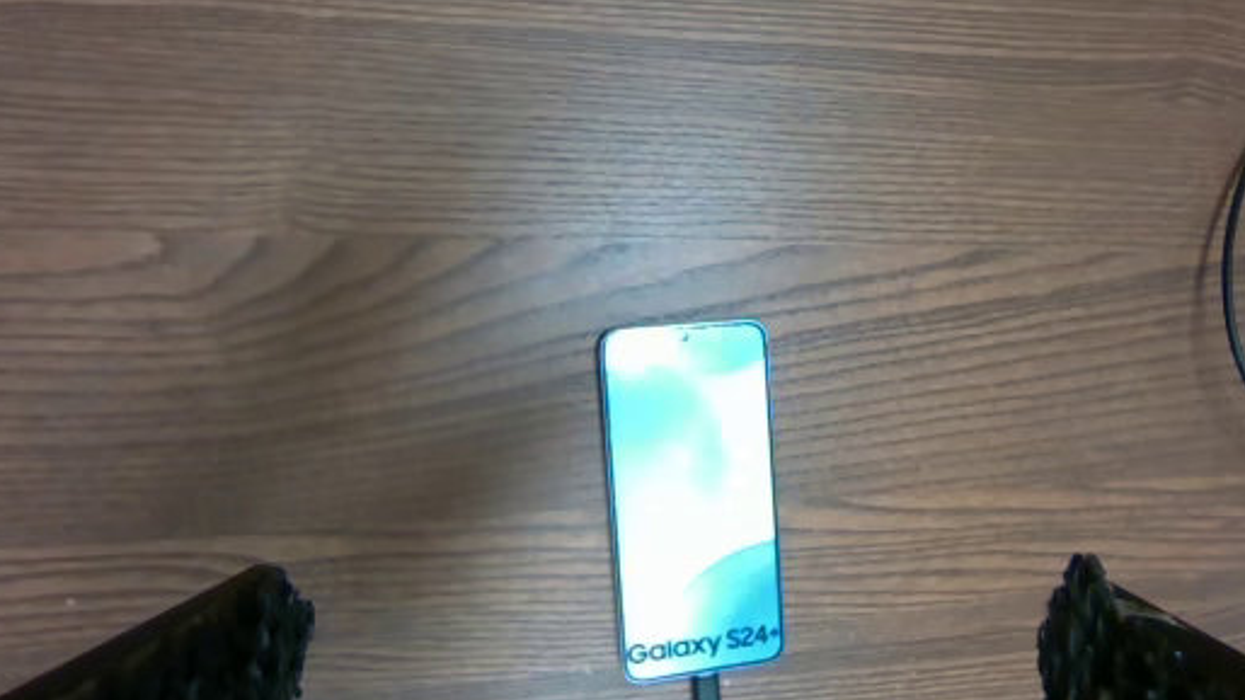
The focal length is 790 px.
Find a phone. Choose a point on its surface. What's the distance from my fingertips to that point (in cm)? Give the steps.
Where the fingertips would meet: pixel (677, 612), depth ≈ 9.5 cm
Phone: pixel (686, 371), depth ≈ 34.7 cm
Ahead = object depth − fingertip depth = 34.7 − 9.5 = 25.2 cm
Right of the fingertips ≈ 0.2 cm
Down from the fingertips ≈ -1.7 cm
Distance = √(ahead² + right² + down²) = √(25.2² + 0.2² + (-1.7)²) = 25.3 cm
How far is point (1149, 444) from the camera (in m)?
0.412
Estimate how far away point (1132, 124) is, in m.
0.403
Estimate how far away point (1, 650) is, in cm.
30.2
